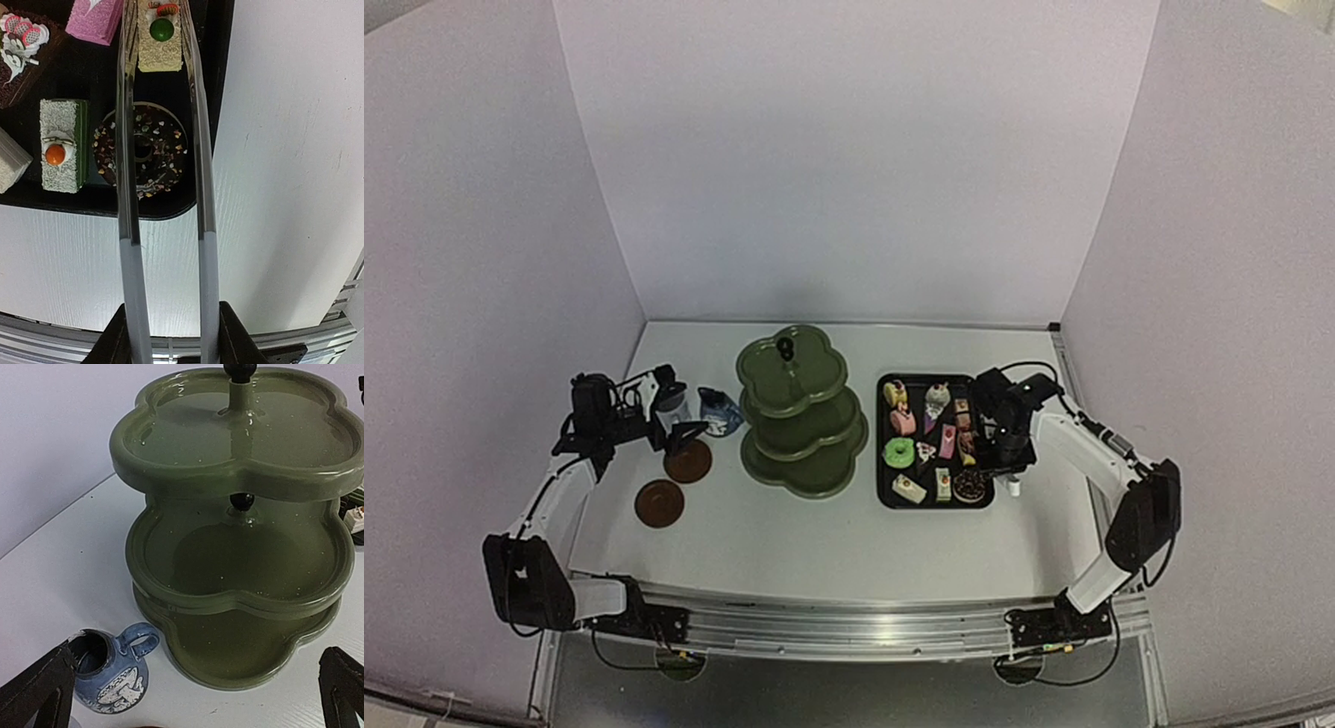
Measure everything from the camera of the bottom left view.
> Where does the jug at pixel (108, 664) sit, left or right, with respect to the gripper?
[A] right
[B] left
B
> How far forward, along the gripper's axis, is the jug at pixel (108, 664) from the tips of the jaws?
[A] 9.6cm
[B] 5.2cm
A
